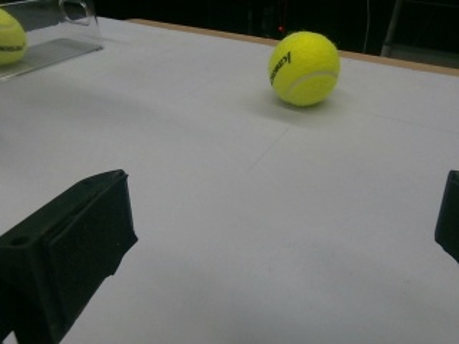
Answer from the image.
> how far away is the ball located at (304, 68) from the camera in this shot
Measure in centimeters. Roughly is fine.
The ball located at (304, 68) sits about 26 centimeters away.
> Does the width of the ball located at (304, 68) exceed 3.1 centimeters? Answer yes or no.
yes
